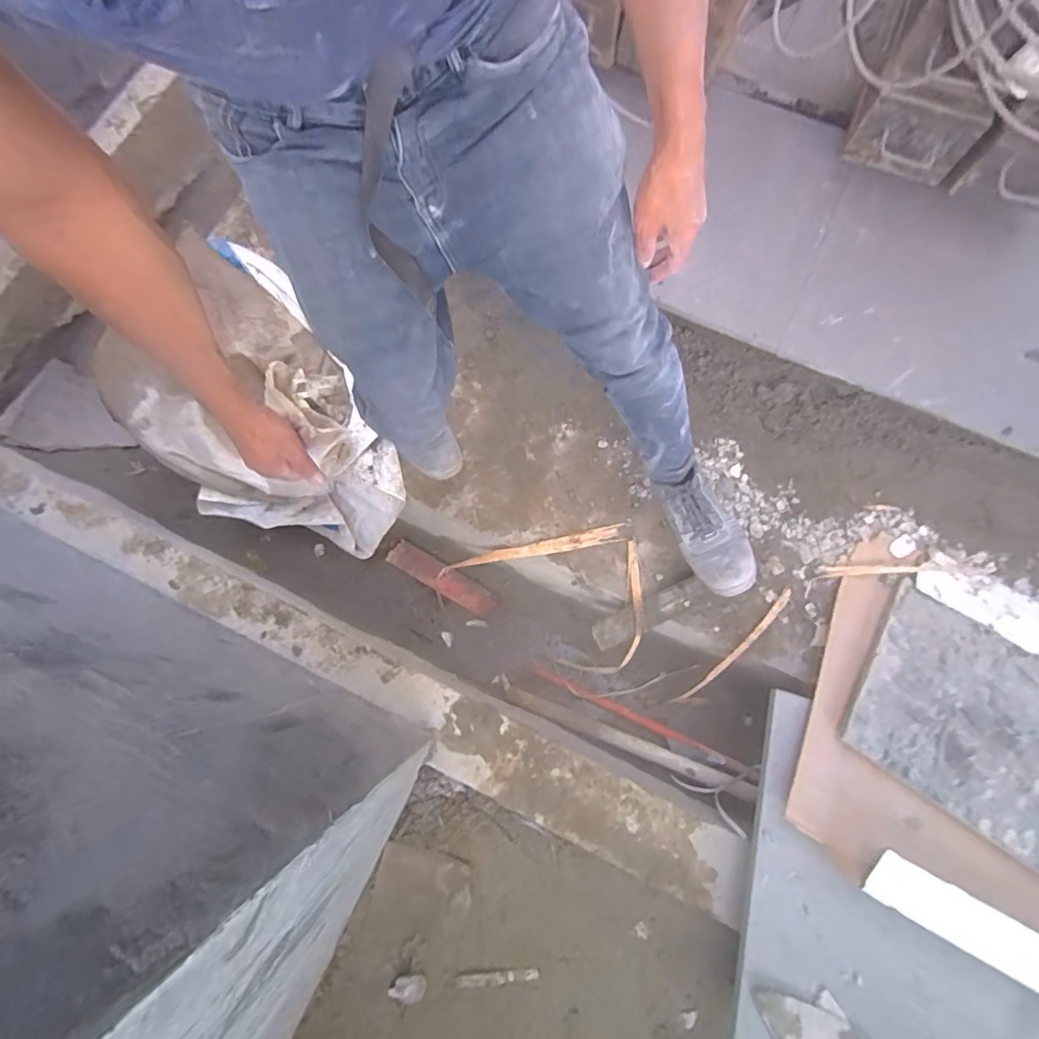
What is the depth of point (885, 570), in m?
1.026
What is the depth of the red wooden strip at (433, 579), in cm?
121.8
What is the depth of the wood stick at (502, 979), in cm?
87.5
